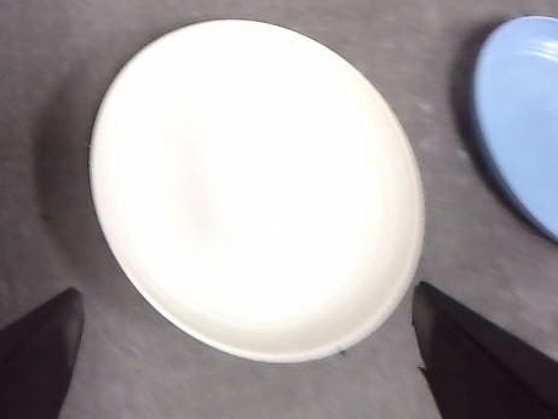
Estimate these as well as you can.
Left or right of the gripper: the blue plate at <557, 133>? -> right
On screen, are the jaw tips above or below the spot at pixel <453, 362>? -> above
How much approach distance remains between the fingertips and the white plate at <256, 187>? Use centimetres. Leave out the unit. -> 21.5
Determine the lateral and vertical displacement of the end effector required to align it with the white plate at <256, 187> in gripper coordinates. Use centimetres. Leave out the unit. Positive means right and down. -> [0.3, 6.1]
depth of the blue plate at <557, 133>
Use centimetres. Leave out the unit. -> 44.9
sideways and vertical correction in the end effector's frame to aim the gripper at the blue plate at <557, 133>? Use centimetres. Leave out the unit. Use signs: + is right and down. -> [24.9, 5.9]
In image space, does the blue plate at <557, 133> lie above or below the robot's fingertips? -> above
